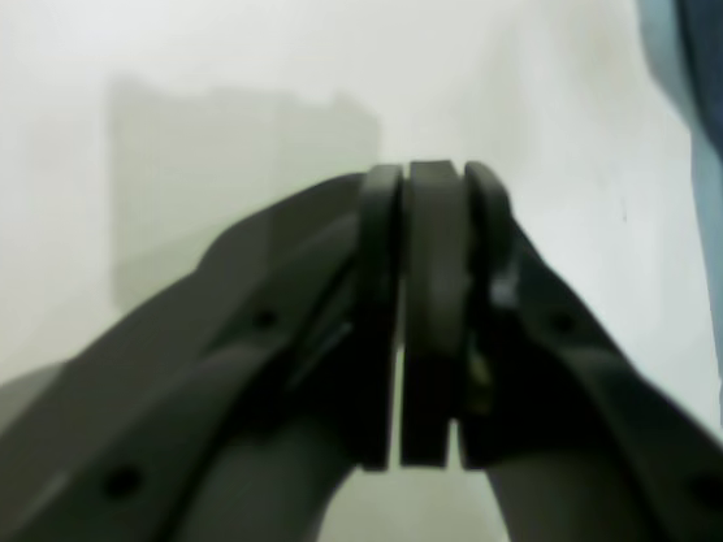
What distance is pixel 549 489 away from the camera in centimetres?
8.2

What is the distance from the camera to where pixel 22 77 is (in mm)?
95

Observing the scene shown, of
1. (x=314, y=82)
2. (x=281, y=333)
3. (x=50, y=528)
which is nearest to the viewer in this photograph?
(x=50, y=528)

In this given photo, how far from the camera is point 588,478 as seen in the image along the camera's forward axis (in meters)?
0.072

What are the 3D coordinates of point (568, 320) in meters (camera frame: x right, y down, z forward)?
(0.025, 0.006, 0.084)

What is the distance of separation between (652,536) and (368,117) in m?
0.082

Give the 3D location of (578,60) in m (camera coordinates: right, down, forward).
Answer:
(0.044, -0.043, 0.140)

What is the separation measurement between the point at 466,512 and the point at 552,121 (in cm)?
8.6

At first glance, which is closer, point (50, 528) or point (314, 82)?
point (50, 528)

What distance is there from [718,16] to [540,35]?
48mm

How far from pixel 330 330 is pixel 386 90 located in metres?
0.051

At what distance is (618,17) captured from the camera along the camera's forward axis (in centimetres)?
14.2

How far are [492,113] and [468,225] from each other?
42 millimetres

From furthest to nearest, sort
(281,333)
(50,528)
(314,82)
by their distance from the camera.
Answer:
(314,82) → (281,333) → (50,528)

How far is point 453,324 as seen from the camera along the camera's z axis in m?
0.093

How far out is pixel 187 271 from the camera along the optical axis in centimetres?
11.2

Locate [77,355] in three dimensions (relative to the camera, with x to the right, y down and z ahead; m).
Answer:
(-0.040, 0.012, 0.107)

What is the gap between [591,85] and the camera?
0.143 meters

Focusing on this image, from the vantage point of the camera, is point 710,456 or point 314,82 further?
point 314,82

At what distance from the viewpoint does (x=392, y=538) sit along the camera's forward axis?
0.144 metres

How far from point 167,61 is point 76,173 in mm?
20

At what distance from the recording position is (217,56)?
106 millimetres

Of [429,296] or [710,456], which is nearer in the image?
[710,456]
